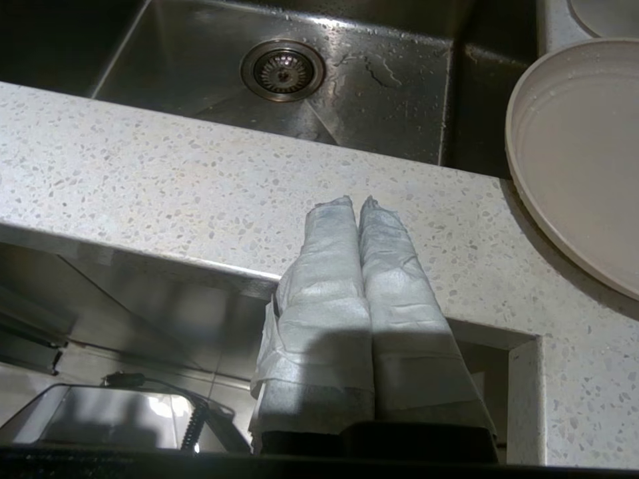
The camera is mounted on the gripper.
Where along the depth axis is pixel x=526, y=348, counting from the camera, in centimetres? ~23.8cm
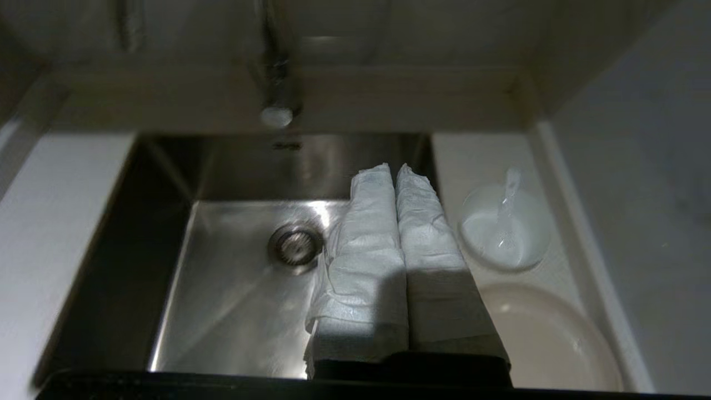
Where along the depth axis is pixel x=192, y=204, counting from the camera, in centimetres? ~76.7cm
